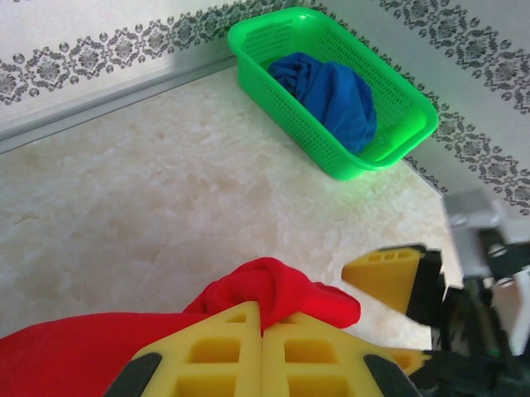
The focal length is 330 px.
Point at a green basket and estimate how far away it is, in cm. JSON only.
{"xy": [260, 40], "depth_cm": 63.0}
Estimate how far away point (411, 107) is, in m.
0.62
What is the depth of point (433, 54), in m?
0.58
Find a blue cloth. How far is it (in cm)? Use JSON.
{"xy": [335, 95], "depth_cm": 56.0}
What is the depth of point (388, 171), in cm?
62.9
